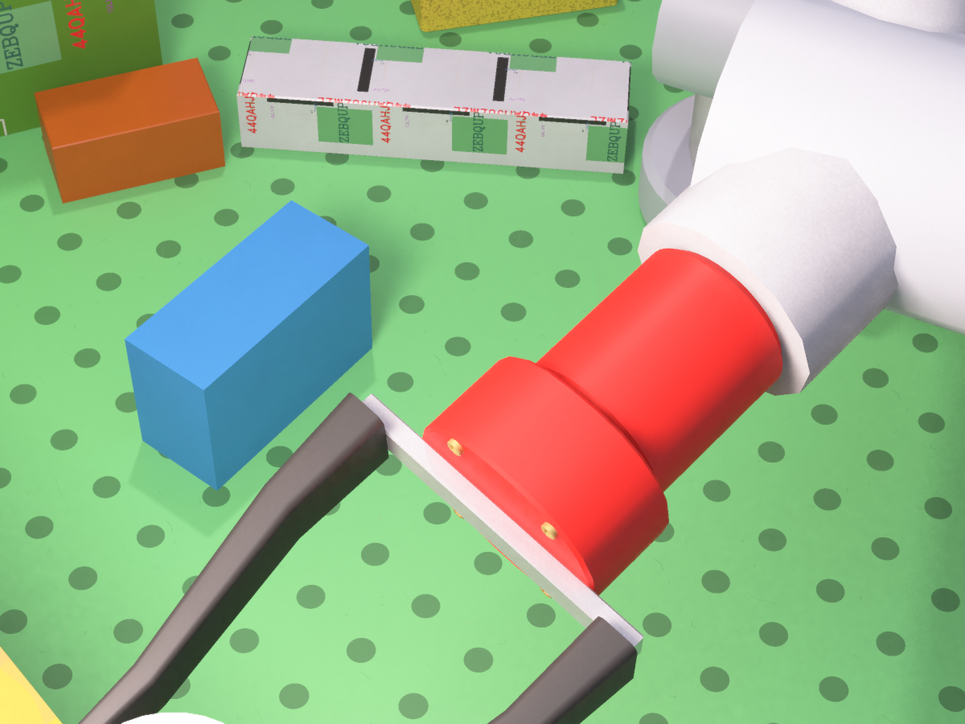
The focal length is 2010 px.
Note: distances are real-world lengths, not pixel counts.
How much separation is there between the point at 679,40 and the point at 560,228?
0.443ft

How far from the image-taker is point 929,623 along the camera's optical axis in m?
0.860

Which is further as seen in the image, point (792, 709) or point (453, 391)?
point (453, 391)

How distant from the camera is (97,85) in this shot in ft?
3.339

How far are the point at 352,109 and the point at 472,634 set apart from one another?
0.987ft

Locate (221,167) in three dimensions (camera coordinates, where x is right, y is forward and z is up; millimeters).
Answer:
(-134, 1036, 100)

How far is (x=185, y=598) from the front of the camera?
1.714 feet

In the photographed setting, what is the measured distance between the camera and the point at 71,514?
890mm

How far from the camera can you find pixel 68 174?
100.3cm

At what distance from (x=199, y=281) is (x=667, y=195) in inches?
9.39

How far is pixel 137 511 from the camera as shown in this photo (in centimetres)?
89.2

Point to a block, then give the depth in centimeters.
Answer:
(130,129), 99.7 centimeters

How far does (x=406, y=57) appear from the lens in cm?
103.8

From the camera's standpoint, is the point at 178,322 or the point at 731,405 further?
the point at 178,322

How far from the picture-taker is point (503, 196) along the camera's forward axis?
3.364 feet

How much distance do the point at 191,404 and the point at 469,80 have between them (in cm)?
26.0

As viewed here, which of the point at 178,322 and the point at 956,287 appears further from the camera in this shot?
the point at 178,322

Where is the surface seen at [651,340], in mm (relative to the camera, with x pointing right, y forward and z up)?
(45, 538, 6)
